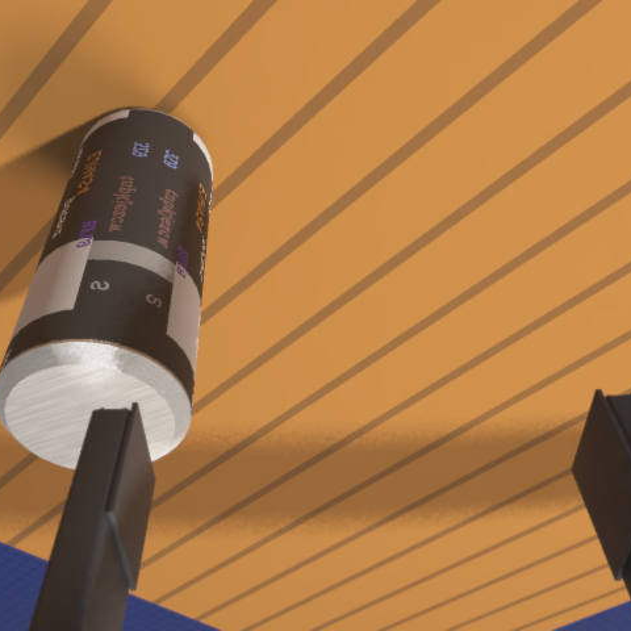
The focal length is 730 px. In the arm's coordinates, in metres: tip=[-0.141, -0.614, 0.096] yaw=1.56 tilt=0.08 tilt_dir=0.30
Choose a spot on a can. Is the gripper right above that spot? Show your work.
Can: pixel (115, 292)
Where the gripper would land: (310, 46)
Offset right in the picture: about -0.060 m
Offset up in the picture: about -0.020 m
Picture right, in the arm's axes = (cos(yaw), sin(yaw)) = (cos(1.56), sin(1.56)) = (0.011, 1.000)
Picture up, in the arm's axes = (-sin(yaw), cos(yaw)) = (-1.000, 0.011)
Move = offset right * picture right + offset up * picture up = -0.060 * (0.011, 1.000) + (-0.020) * (-1.000, 0.011) = (0.019, -0.060) m
Goal = tip + move = (-0.141, -0.614) + (0.019, -0.060) = (-0.122, -0.674) m
Distance to move = sqrt(0.019^2 + (-0.060)^2) = 0.063 m
Lined up (within 0.02 m)? 0.063 >= 0.02, so no
